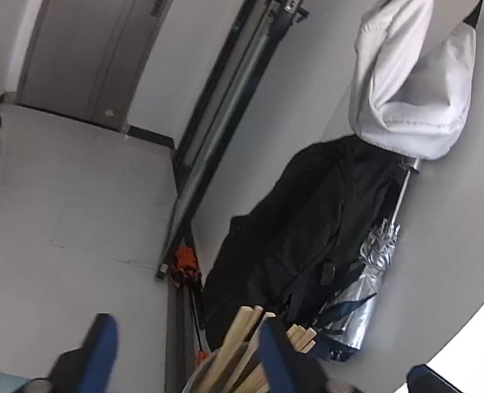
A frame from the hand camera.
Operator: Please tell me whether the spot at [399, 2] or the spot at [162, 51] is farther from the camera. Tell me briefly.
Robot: I'd go with the spot at [162, 51].
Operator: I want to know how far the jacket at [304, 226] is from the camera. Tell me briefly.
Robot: I'd estimate 45.6 cm.
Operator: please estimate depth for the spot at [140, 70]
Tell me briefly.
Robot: Estimated at 211.5 cm.
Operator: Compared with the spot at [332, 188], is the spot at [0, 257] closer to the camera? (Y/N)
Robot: N
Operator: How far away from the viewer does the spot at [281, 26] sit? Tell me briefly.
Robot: It's roughly 79.2 cm from the lens.
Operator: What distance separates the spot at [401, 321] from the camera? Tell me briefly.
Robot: Depth: 42.4 cm.
